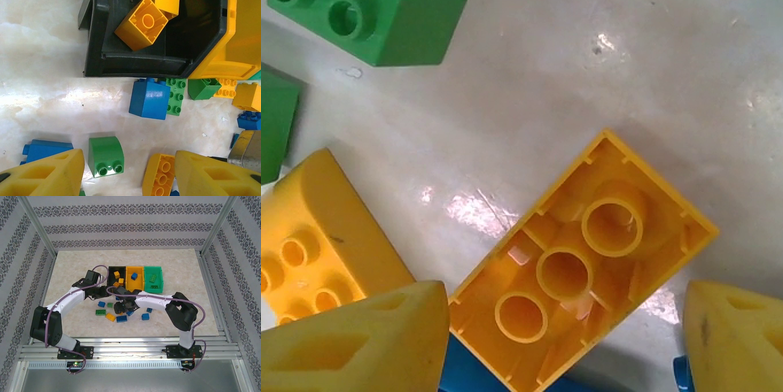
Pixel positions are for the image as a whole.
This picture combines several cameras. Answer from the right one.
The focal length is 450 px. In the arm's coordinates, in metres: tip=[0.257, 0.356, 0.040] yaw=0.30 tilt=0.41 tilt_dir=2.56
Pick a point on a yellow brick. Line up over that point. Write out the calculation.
Yellow brick: at (582, 267)
Where the gripper would land: (577, 283)
Offset right in the picture ≈ 0.000 m
Offset up in the picture ≈ 0.001 m
Picture right, in the arm's axes = (cos(yaw), sin(yaw)) = (cos(0.30), sin(0.30)) = (0.955, 0.296)
Picture up, in the arm's axes = (-sin(yaw), cos(yaw)) = (-0.296, 0.955)
Move = offset right × picture right + offset up × picture up = 0.000 × (0.955, 0.296) + 0.001 × (-0.296, 0.955) = (0.000, 0.001) m
Goal = tip + move = (0.257, 0.356) + (0.000, 0.001) = (0.257, 0.357) m
Distance to move = √(0.000² + 0.001²) = 0.001 m
Lined up before the move (within 0.02 m)? 0.001 < 0.02, so yes
